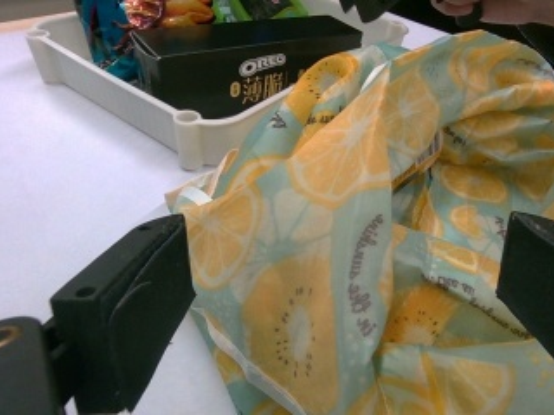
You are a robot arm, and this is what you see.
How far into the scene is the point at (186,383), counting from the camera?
About 15.9 cm from the camera.
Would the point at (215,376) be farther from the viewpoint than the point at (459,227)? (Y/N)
N.
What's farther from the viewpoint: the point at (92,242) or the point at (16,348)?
The point at (92,242) is further away.
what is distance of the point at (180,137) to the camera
The point at (180,137) sits about 23.7 cm away.
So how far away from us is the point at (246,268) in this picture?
12.1 cm from the camera.
